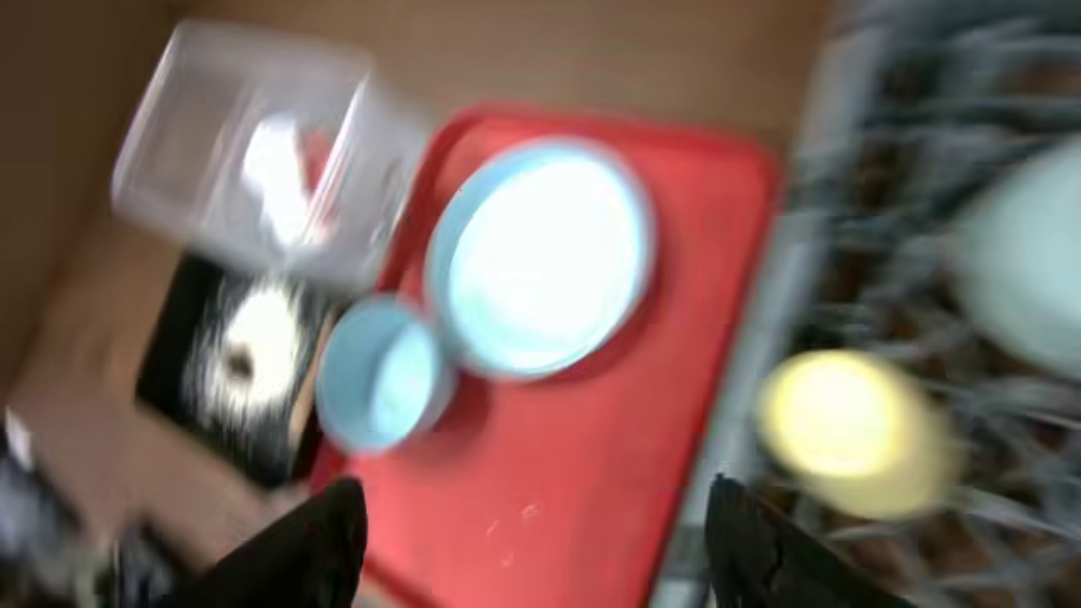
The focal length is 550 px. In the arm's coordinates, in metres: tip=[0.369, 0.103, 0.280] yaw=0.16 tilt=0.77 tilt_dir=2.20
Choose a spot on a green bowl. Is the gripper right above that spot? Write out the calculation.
Green bowl: at (1022, 254)
Going straight down, the gripper lands at: (719, 454)
Gap right in the image ≈ 0.142 m
Gap up in the image ≈ 0.087 m
Image right, in the arm's axes = (cos(yaw), sin(yaw)) = (cos(0.16), sin(0.16)) = (0.987, 0.159)
Image up, in the arm's axes = (-sin(yaw), cos(yaw)) = (-0.159, 0.987)
Move = gap right × image right + gap up × image up = 0.142 × (0.987, 0.159) + 0.087 × (-0.159, 0.987) = (0.126, 0.108) m
New position = tip + move = (0.369, 0.103) + (0.126, 0.108) = (0.495, 0.211) m
Length of the move = √(0.126² + 0.108²) = 0.166 m
Lined up (within 0.02 m)? 0.166 ≥ 0.02, so no
